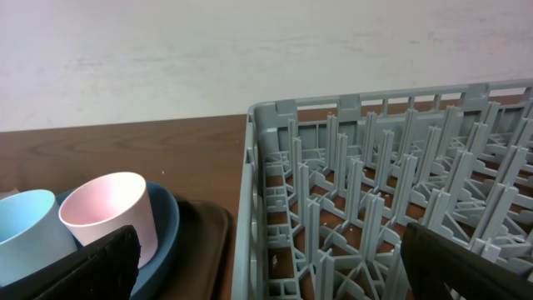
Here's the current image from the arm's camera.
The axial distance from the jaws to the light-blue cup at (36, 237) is 10.4 centimetres.
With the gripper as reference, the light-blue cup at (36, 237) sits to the left.
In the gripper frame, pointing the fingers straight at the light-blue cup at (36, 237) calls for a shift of 19.6 centimetres left and 9.3 centimetres down.
